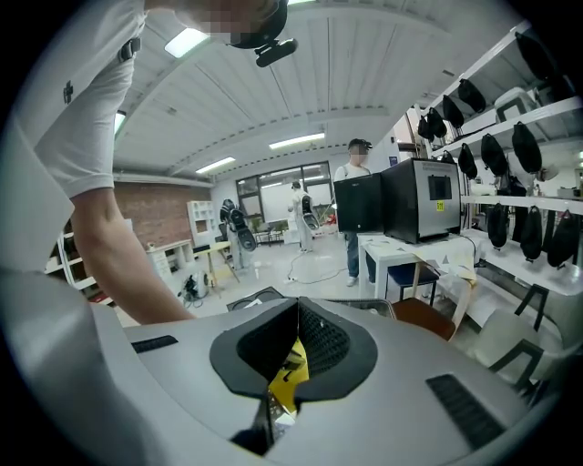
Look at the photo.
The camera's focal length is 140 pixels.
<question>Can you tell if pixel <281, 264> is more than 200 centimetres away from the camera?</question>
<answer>yes</answer>
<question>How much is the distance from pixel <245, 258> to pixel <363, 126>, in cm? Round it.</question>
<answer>417 centimetres</answer>
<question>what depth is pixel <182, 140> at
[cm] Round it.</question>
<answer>210 centimetres</answer>
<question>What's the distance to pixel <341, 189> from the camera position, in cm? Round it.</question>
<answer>113 centimetres</answer>
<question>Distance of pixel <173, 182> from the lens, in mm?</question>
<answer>3227 millimetres</answer>
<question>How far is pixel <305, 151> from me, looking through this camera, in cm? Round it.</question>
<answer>402 centimetres</answer>
